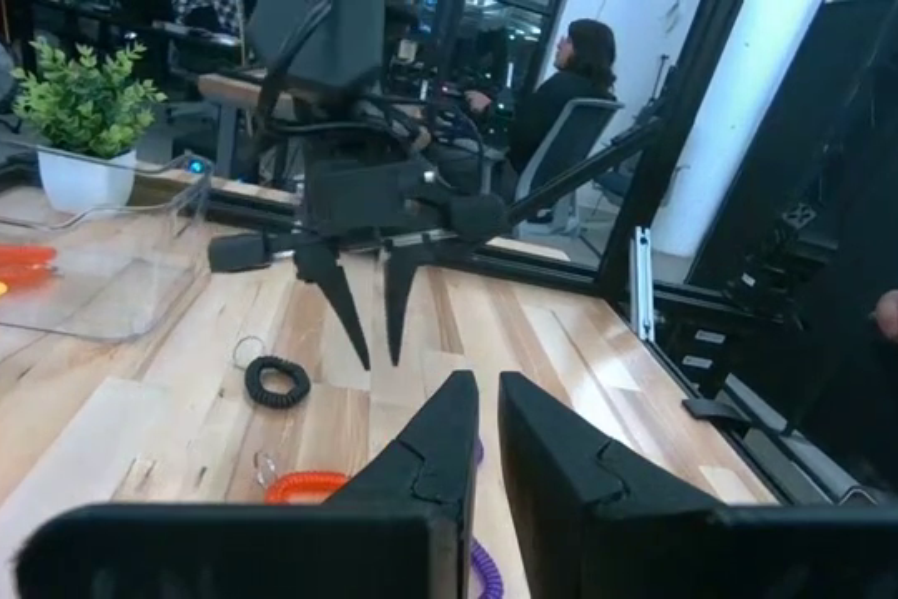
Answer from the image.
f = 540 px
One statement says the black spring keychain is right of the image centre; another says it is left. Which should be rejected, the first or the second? the first
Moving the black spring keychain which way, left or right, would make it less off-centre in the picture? right
